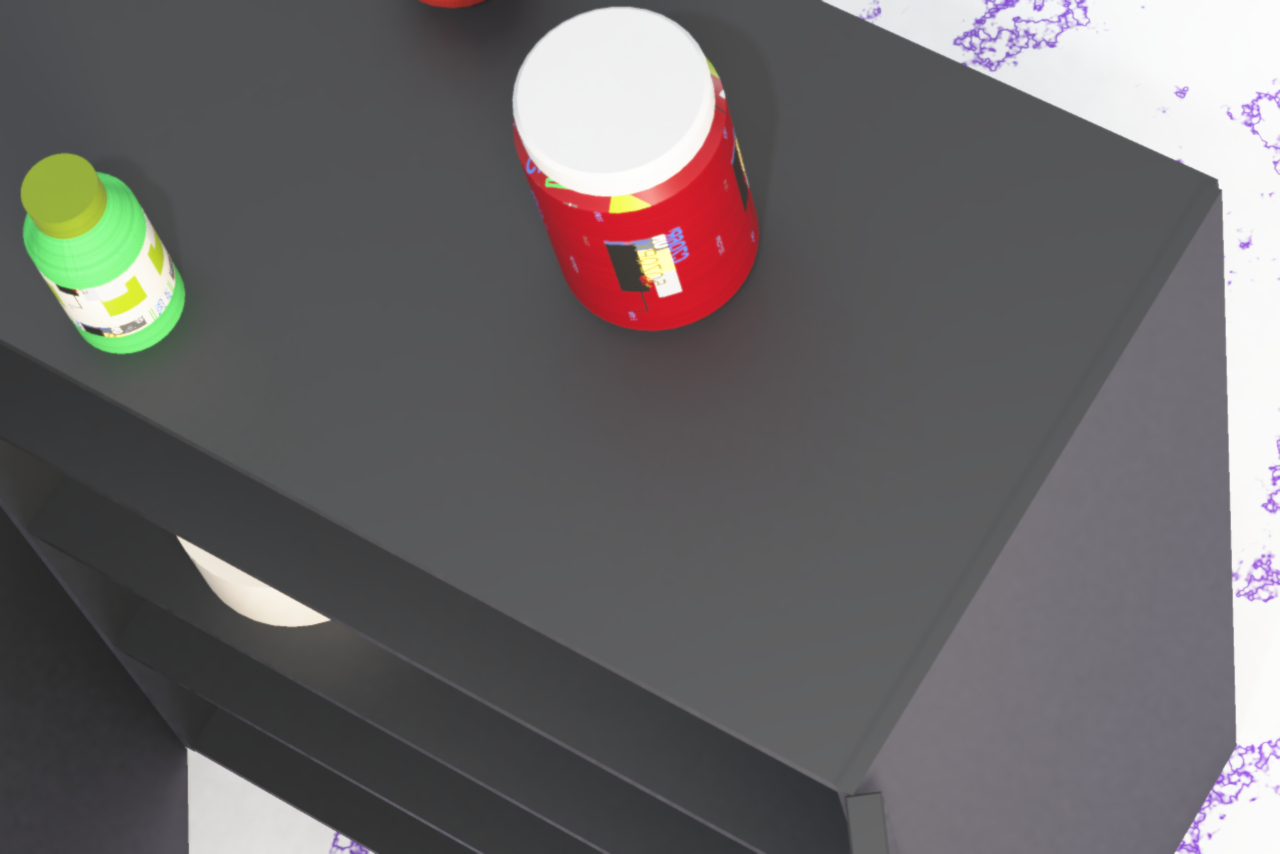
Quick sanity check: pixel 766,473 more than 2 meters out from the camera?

no

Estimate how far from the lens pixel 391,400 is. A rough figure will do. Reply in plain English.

1.5 meters or so.

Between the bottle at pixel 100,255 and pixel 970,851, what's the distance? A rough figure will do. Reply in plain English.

approx 0.4 meters

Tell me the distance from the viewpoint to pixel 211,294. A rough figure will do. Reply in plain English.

Pixel 211,294 sits about 1.5 meters away.

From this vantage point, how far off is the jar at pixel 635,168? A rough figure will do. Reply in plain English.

That's 1.3 meters.

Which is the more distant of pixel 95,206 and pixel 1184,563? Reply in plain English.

The farther one is pixel 1184,563.

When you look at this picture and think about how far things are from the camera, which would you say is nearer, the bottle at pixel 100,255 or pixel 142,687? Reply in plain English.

That's the bottle at pixel 100,255.

